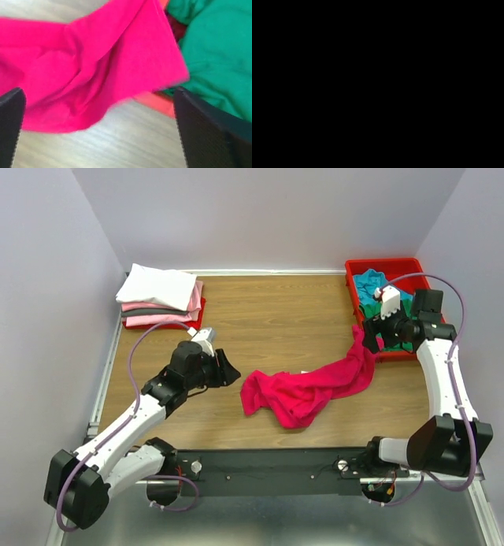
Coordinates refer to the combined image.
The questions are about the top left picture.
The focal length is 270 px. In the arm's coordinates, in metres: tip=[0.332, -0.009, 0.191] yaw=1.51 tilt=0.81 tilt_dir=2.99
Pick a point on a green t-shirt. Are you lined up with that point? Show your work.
Green t-shirt: pixel (245, 28)
Spot straight below the gripper: (91, 70)
Gap right in the picture ~ 0.152 m
Gap up in the picture ~ 0.039 m
Picture right, in the arm's axes = (cos(yaw), sin(yaw)) = (cos(1.51), sin(1.51)) = (0.061, 0.998)
Picture up, in the arm's axes = (-sin(yaw), cos(yaw)) = (-0.998, 0.061)
Move = gap right * picture right + gap up * picture up = 0.152 * (0.061, 0.998) + 0.039 * (-0.998, 0.061) = (-0.030, 0.154) m
Target = tip + move = (0.332, -0.009) + (-0.030, 0.154) = (0.302, 0.145) m
Length of the move = sqrt((-0.030)**2 + 0.154**2) = 0.157 m
Lined up (within 0.02 m)? 0.157 >= 0.02, so no
